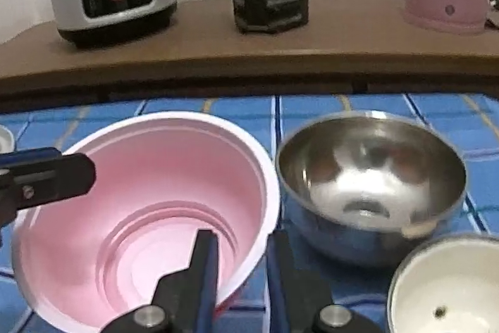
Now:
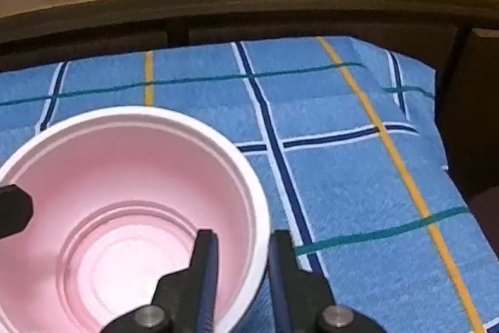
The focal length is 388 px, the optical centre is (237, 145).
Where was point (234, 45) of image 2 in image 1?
[403, 95]
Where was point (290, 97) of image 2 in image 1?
[448, 129]
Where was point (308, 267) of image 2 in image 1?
[472, 221]
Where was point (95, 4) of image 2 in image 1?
[301, 56]
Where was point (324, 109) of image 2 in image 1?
[471, 137]
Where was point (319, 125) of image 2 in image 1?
[470, 147]
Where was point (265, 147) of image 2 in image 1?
hidden
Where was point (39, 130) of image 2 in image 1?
[271, 134]
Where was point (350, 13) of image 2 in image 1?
[481, 77]
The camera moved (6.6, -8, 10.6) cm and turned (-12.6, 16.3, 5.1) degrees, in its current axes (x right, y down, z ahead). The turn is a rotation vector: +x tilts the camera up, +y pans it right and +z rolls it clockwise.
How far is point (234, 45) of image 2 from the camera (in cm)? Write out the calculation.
Same point in image 1: (403, 95)
Lens distortion: too large to triangulate
Depth ≈ 34.1 cm
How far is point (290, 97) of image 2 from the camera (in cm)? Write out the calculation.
Same point in image 1: (448, 129)
Lens distortion: too large to triangulate
Depth ≈ 28.6 cm
